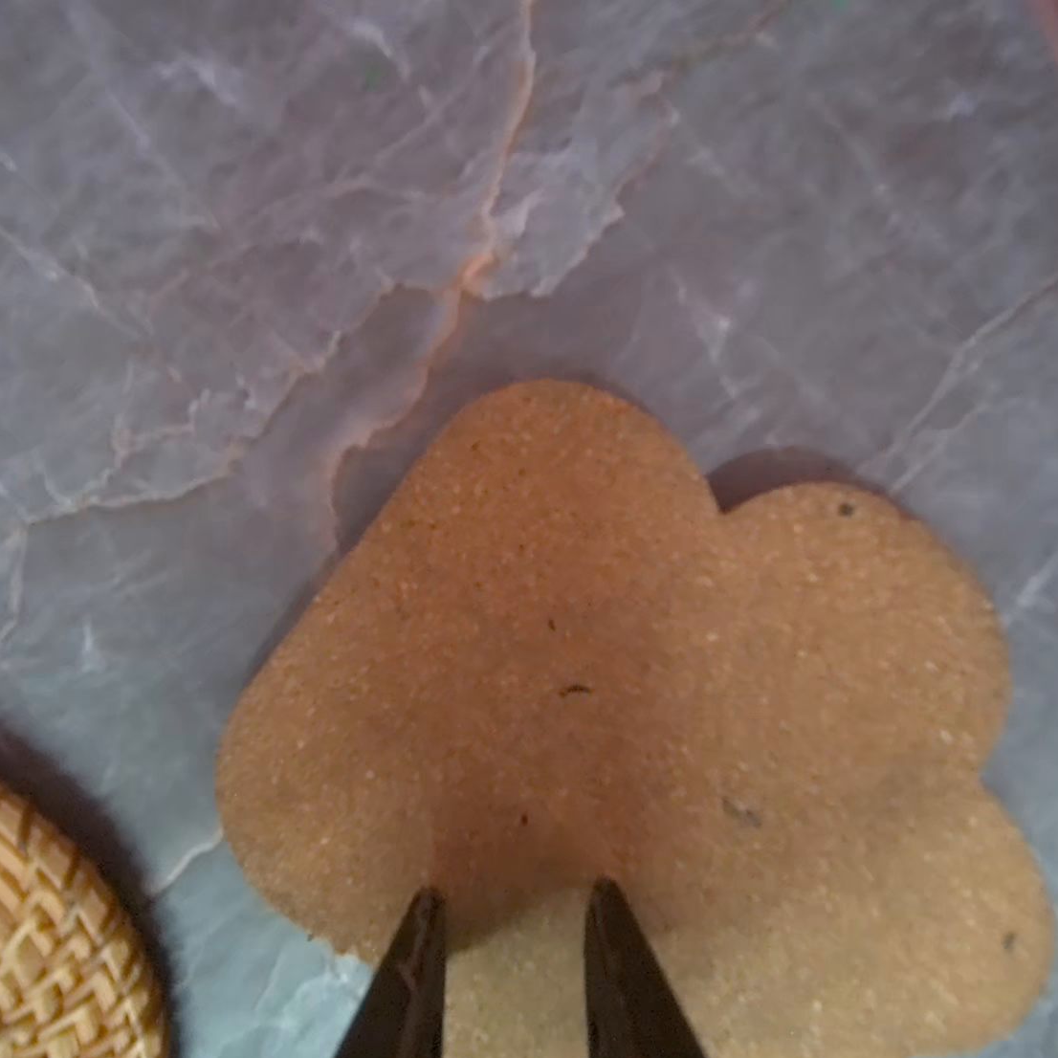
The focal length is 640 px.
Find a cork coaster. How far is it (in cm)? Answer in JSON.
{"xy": [591, 679], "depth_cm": 9.9}
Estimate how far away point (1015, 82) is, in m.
0.104
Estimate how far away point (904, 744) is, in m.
0.100
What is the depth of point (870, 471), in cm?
10.4
